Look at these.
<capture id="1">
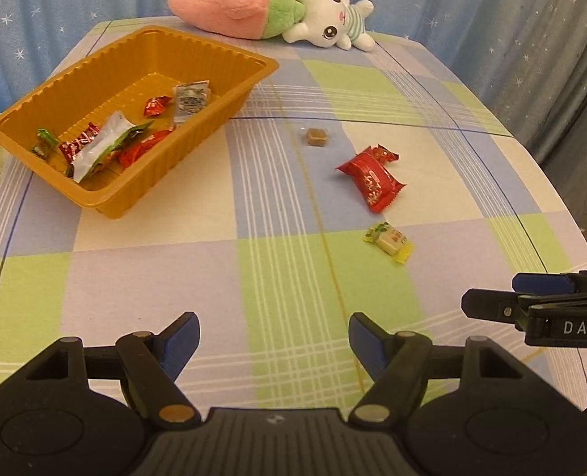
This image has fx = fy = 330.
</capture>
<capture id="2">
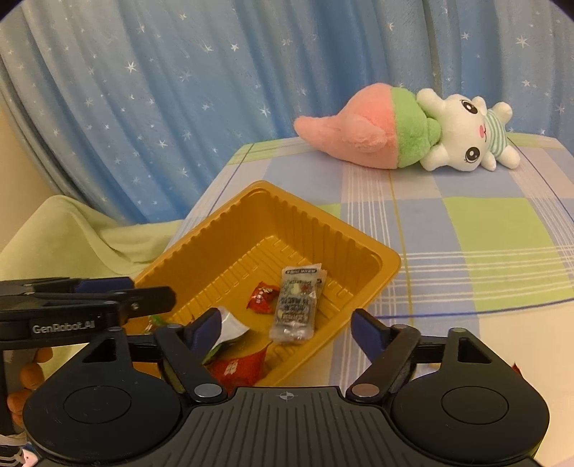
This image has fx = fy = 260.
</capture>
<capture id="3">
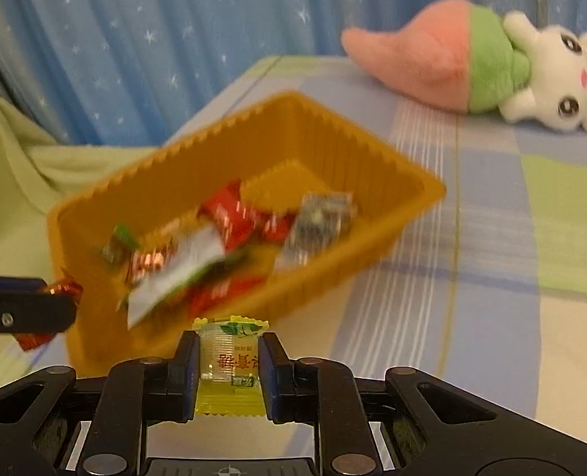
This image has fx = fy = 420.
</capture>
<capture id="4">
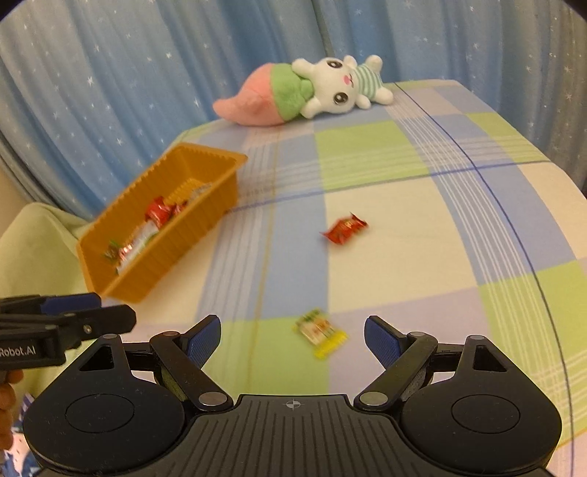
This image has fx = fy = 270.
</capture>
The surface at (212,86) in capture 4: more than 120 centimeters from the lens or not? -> Nope
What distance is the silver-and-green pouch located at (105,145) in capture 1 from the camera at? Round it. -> 28 centimeters
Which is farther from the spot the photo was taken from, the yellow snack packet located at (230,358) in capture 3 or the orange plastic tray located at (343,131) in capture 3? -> The orange plastic tray
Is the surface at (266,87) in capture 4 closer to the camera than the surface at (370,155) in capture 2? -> Nope
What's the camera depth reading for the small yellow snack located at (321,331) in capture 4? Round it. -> 22 centimeters
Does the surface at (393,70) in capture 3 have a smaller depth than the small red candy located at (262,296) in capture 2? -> Nope
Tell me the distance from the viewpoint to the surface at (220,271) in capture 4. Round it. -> 32 centimeters
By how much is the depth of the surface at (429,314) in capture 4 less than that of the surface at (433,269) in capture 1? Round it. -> 8 centimeters
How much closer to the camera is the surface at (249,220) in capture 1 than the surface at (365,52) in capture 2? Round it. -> 20 centimeters
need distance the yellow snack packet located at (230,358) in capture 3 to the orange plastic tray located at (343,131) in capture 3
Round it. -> 26 centimeters
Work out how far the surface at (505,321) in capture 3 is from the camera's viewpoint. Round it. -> 27 centimeters
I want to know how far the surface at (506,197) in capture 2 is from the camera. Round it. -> 28 centimeters
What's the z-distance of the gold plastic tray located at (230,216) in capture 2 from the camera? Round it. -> 32 centimeters
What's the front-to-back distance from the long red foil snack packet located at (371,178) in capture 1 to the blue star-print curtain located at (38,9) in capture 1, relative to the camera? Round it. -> 15 centimeters
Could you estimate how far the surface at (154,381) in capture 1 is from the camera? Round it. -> 7 centimeters
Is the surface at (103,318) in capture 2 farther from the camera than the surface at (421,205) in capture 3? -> Nope
